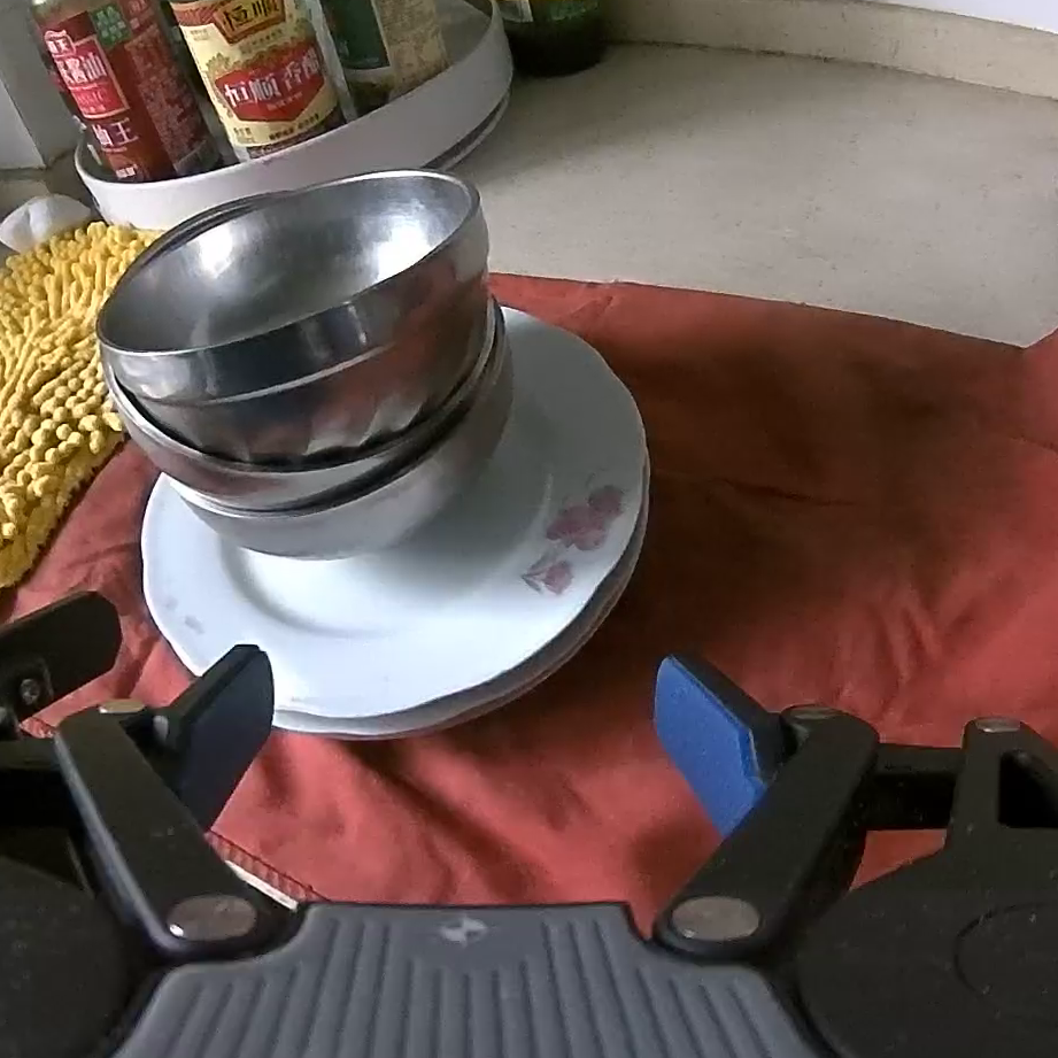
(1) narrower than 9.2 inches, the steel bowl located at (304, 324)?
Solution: yes
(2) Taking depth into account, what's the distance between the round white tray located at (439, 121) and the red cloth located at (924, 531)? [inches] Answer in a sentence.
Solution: The direct distance between the round white tray located at (439, 121) and the red cloth located at (924, 531) works out to 13.1 inches.
